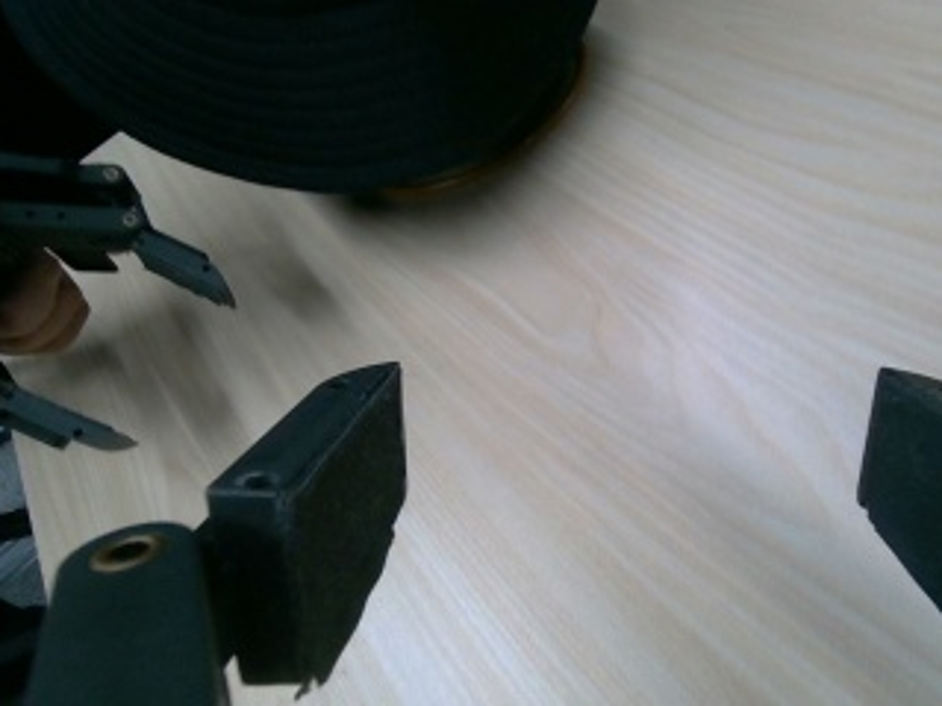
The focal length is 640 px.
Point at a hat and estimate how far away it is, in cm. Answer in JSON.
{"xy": [348, 95], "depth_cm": 24.2}
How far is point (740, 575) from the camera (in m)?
0.189
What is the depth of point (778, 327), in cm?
22.5
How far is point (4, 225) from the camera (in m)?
0.247
